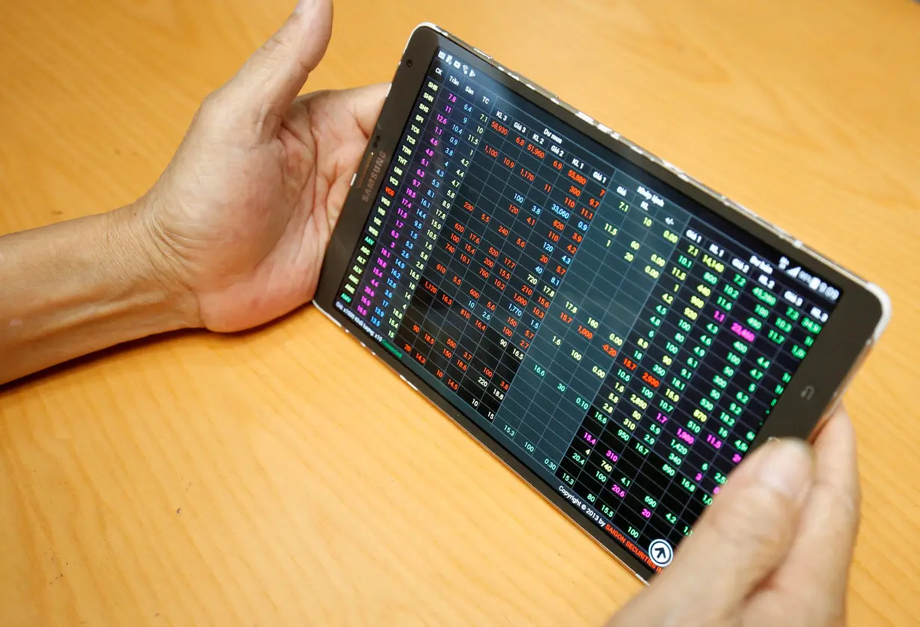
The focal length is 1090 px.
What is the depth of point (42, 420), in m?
0.416
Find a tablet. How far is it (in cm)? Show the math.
Position in the image: (581, 301)
Edge pixels: (365, 154), (807, 435)
Span in pixels = √((807 − 365)² + (435 − 154)²) = 524 px
Actual span ≈ 18.5 cm
Distance from the camera = focal length × actual span / span in pixels = 1090 × 18.5 / 524 = 38.5 cm
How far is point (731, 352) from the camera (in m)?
0.355
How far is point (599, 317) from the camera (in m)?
0.379
